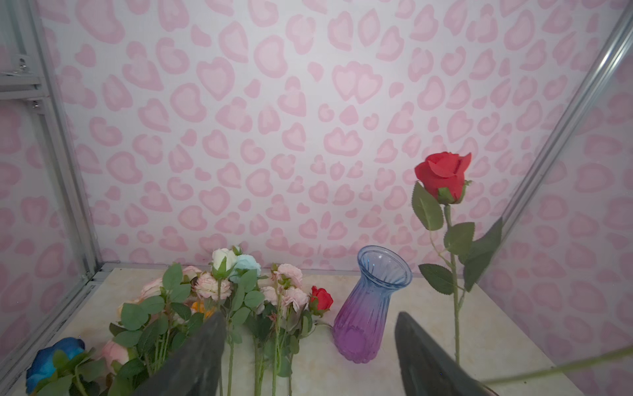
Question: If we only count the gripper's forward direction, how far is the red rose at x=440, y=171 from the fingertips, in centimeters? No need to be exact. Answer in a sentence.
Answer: Along the tool axis, the red rose at x=440, y=171 sits beyond the tool tip by 17 centimeters.

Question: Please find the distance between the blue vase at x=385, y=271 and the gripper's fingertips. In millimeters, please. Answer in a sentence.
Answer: The distance from the fingertips to the blue vase at x=385, y=271 is 393 millimeters.

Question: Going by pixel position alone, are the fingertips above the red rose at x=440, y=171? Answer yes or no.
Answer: No.

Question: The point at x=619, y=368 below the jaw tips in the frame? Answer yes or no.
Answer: Yes.

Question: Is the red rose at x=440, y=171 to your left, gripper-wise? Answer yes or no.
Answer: no

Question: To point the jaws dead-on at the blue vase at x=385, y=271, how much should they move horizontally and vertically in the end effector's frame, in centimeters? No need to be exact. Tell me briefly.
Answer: Move 16 centimeters right and 23 centimeters down.

